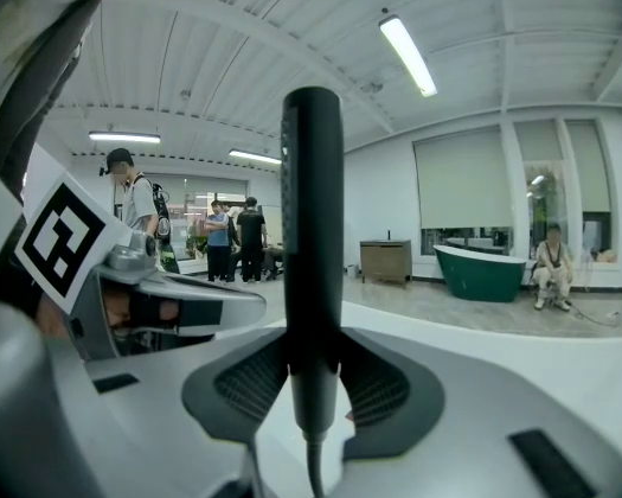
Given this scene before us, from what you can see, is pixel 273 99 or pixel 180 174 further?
pixel 180 174

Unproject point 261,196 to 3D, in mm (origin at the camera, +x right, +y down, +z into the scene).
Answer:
(-1404, -1468, 4801)

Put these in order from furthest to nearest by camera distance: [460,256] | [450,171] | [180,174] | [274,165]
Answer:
1. [274,165]
2. [180,174]
3. [450,171]
4. [460,256]

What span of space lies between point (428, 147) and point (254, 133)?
3.131m

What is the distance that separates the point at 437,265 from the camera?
102.80 inches

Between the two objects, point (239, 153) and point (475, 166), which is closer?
point (475, 166)

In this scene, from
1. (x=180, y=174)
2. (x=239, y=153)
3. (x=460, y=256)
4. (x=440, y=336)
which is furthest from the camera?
(x=180, y=174)

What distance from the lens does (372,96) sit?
1935 millimetres

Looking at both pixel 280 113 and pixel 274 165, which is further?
pixel 274 165

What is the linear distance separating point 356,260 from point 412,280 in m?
1.235

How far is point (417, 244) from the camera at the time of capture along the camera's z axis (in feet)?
9.398

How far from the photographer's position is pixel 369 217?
3433 millimetres

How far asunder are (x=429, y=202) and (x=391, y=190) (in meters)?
0.724

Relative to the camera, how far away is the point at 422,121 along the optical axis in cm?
221.0

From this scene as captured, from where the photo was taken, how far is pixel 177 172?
3439 millimetres

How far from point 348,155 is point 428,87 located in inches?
90.70

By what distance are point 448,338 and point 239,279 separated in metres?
3.636

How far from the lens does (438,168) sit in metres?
2.423

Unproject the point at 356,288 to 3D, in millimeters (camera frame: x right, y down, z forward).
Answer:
(732, 655, 2853)

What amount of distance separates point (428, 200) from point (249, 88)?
318.6cm

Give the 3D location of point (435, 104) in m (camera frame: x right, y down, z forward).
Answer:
(1.891, -2.175, 1.893)

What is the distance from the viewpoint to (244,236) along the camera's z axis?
3.122 m

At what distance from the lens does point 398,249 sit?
2.533 m
